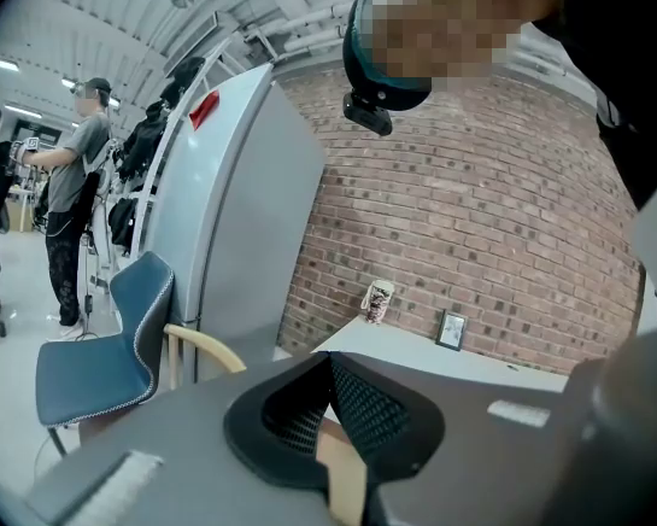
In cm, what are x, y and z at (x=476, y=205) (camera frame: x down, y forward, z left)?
(-24.9, 64.5, -64.0)

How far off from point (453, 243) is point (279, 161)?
0.760 meters

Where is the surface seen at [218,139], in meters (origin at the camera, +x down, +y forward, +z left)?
(-0.349, 0.408, 0.306)

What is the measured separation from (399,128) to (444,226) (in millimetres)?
556

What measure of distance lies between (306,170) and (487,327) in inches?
40.54

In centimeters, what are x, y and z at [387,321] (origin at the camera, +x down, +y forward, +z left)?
(26.1, 77.1, -26.4)

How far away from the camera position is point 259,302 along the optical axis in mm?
711

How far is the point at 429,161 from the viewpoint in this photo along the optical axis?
0.727 meters

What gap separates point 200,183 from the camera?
41.8 cm

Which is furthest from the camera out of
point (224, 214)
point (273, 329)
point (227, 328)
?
point (273, 329)

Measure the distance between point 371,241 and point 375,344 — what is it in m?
0.460

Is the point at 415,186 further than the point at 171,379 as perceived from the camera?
Yes

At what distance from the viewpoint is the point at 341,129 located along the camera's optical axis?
35.74 inches

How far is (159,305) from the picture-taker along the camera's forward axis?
36.2 centimetres

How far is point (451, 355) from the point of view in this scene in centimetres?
55.3

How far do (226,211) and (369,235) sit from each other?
59.9 cm

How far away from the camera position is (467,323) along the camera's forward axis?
638 millimetres

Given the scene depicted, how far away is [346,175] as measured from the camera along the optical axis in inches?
34.80

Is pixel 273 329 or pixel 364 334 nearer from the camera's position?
pixel 364 334

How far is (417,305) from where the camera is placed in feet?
2.385

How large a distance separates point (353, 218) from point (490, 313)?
2.431 ft

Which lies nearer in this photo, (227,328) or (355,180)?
(227,328)

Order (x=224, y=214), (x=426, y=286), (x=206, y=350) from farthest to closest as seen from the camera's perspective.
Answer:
(x=426, y=286), (x=224, y=214), (x=206, y=350)
